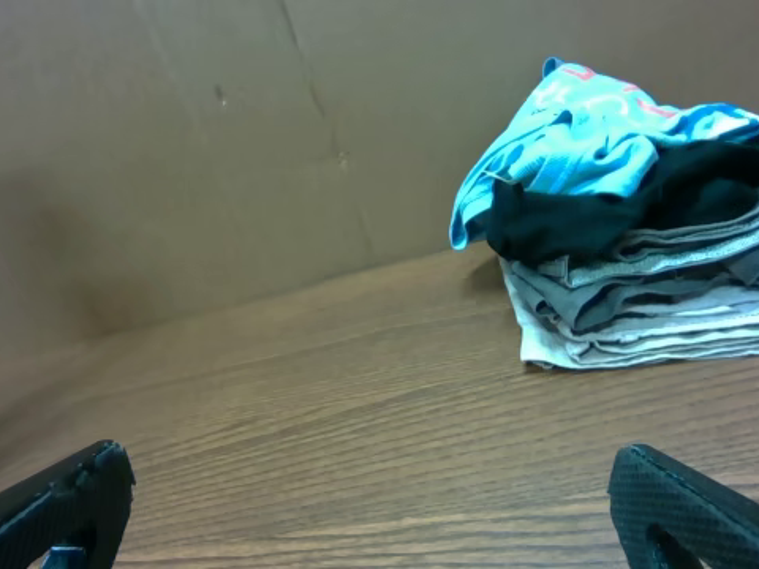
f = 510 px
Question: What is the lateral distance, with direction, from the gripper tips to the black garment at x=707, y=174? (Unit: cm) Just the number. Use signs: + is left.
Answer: -22.2

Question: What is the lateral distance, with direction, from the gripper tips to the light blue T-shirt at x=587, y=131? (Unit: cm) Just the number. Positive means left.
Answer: -15.1

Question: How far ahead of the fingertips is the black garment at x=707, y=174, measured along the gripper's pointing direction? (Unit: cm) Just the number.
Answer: 26.7

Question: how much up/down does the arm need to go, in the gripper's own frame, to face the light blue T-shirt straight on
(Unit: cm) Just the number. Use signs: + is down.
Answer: -1.8

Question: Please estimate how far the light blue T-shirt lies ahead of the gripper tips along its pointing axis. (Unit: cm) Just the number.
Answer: 30.1

